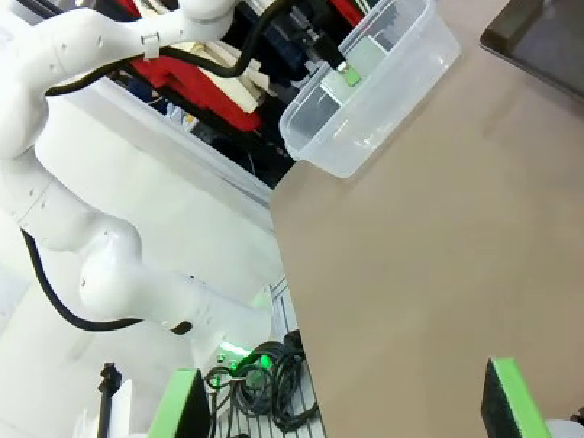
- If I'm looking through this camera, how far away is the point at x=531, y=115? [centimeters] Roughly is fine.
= 57
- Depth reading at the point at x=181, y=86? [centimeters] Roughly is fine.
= 213
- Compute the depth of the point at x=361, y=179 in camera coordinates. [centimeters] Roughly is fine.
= 82
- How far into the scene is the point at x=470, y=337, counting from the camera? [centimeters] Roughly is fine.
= 48
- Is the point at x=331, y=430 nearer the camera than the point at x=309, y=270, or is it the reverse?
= point at x=331, y=430
